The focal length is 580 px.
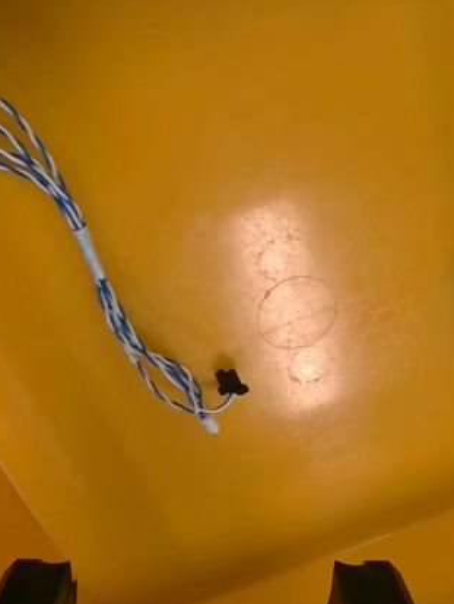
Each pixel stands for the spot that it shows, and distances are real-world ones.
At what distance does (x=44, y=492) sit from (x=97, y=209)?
12.8 cm

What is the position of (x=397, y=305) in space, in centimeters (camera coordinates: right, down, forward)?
(6.8, 0.1, 23.2)

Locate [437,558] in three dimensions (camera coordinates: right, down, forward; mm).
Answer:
(103, 126, 286)

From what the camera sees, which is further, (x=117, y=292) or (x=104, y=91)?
(x=117, y=292)

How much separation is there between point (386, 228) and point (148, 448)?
0.427ft

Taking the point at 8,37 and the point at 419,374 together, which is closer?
the point at 8,37

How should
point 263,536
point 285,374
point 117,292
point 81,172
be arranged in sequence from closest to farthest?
point 81,172
point 117,292
point 285,374
point 263,536

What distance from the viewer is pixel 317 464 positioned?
0.265m

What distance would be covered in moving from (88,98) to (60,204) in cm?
3.4

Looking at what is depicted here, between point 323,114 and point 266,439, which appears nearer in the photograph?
point 323,114

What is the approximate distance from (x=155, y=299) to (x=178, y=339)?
0.063 ft

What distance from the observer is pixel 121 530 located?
0.260 meters

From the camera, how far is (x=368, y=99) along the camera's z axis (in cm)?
19.0

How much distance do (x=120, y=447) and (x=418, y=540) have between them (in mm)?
163

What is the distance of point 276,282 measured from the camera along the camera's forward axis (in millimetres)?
216

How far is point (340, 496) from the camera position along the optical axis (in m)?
0.279

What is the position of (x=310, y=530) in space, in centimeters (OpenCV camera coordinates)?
(4.1, 11.3, 28.6)

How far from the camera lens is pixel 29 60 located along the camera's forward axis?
164 mm

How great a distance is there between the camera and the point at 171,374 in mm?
221

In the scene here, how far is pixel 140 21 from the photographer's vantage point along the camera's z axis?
0.166 meters

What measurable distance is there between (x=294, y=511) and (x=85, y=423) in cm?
11.3

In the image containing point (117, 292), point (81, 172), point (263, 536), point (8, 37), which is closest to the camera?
point (8, 37)

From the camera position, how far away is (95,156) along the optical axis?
0.181 m
